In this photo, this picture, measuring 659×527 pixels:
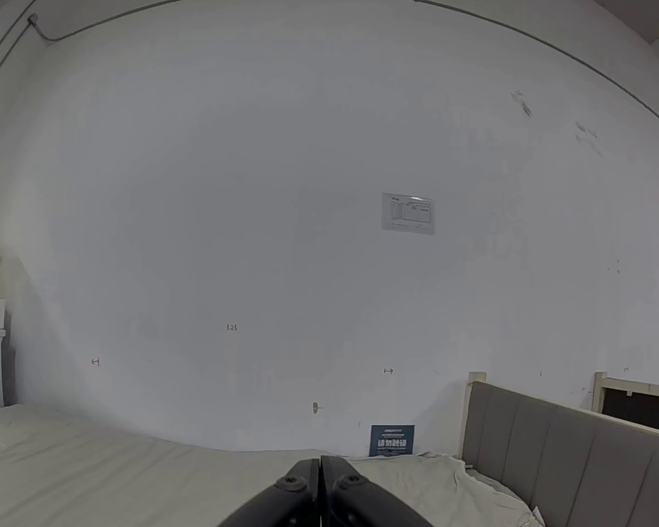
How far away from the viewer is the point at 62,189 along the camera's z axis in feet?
4.117

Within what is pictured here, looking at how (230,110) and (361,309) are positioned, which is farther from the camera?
(230,110)

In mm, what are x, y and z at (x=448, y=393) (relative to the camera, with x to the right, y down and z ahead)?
(478, 501, 1114)

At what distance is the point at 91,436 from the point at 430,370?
1.342 m

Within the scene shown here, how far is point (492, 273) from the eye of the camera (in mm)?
1236

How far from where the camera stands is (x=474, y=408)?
958 mm

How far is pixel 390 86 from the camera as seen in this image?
1.422 metres

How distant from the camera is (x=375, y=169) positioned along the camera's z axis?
4.296 feet

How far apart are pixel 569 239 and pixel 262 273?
147.6 centimetres

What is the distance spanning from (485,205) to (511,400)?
34.32 inches

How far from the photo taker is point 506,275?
1.238 metres

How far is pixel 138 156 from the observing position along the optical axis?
1.292 metres

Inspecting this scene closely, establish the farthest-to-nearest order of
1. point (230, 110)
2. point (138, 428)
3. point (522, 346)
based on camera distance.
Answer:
1. point (230, 110)
2. point (522, 346)
3. point (138, 428)

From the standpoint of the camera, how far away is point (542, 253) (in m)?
1.274

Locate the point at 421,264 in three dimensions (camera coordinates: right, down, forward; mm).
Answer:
(366, -2, 1227)

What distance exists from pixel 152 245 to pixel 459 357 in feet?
4.430

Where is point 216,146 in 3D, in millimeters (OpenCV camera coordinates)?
(-494, -535, 1306)

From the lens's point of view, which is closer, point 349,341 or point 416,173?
point 349,341

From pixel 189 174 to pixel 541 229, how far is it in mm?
1628

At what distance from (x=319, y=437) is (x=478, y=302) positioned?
83.7 centimetres

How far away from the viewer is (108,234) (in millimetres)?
1205

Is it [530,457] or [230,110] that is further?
[230,110]

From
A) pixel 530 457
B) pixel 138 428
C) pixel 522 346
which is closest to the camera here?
pixel 530 457
